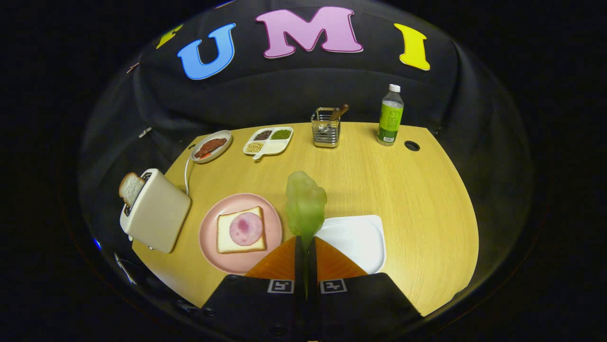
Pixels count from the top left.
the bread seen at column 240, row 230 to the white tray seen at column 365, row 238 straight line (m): 0.239
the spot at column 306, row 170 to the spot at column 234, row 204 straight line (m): 0.208
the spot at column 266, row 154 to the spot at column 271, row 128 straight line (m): 0.172
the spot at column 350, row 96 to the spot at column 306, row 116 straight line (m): 0.216
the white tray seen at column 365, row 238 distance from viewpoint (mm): 252
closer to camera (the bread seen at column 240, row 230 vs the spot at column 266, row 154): bread seen at column 240, row 230
